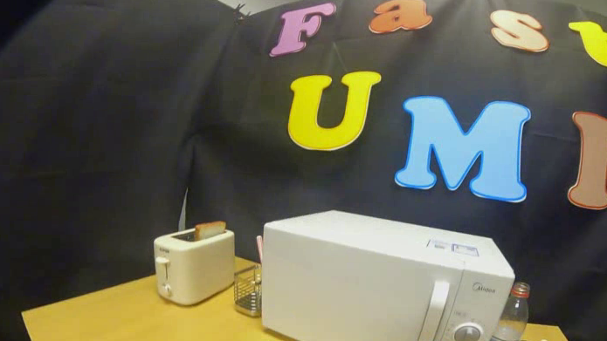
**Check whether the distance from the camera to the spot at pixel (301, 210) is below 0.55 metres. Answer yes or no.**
No

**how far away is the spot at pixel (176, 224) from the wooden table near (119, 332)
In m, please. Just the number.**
0.718

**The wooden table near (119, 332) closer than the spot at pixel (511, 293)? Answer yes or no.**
No

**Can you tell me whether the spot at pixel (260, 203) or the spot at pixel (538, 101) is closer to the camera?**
spot at pixel (538, 101)

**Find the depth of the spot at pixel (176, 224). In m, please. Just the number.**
1.094

